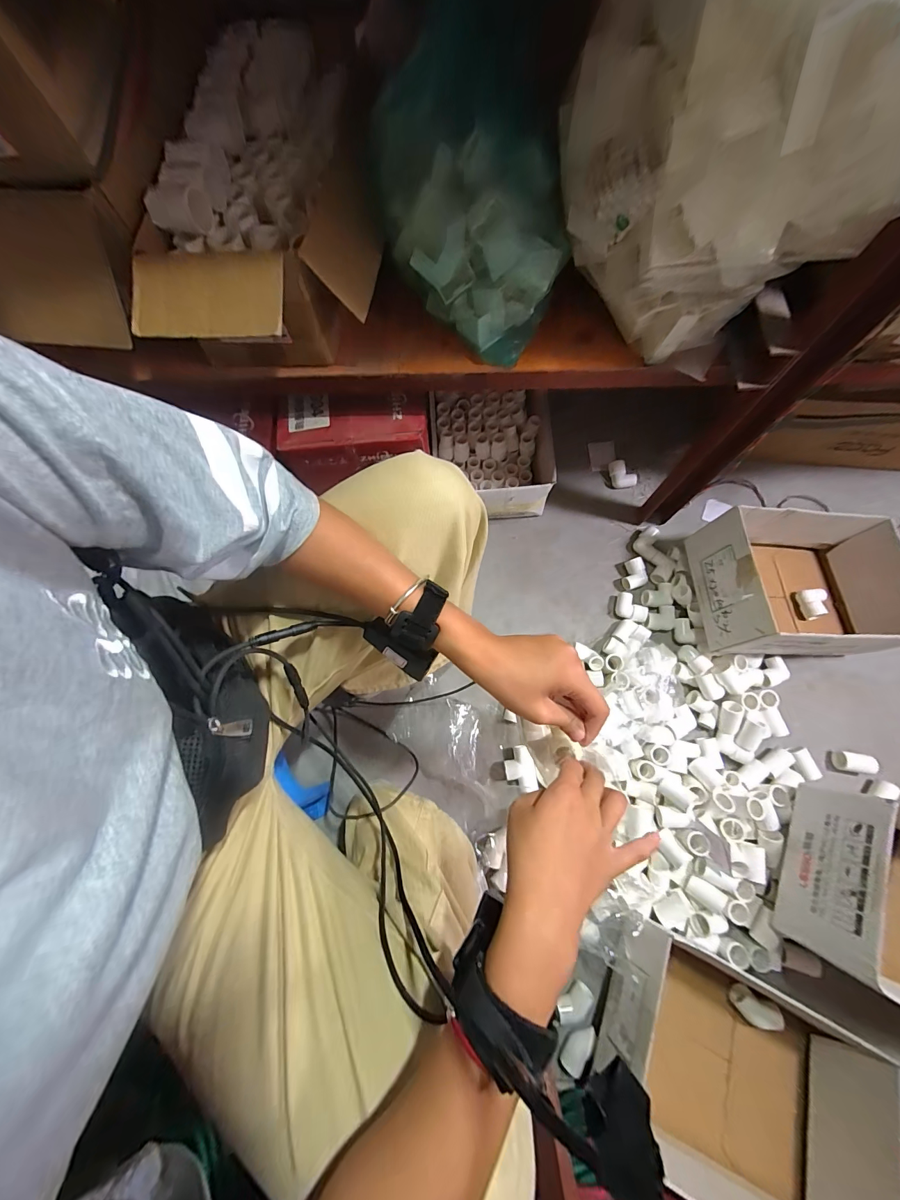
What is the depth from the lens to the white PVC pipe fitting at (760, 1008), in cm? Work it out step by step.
Edges: (728, 993), (785, 1028)
Physical size across the line of sight: about 9.7 cm
Size in pixels = sqrt((785 - 728)^2 + (1028 - 993)^2) = 67 px
Focal length: about 390 px
Distance from the camera = focal length * physical size / size in pixels = 390 * 9.7 / 67 = 56.5 cm
